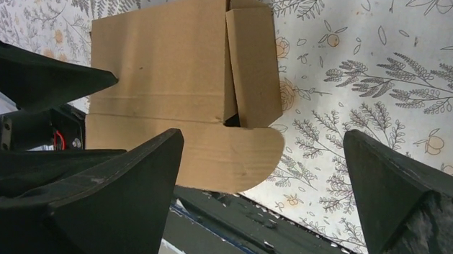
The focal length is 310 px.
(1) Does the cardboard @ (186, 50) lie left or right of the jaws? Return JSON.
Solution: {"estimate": "left"}
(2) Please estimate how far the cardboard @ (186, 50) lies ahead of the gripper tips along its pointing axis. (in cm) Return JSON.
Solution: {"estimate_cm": 9.0}
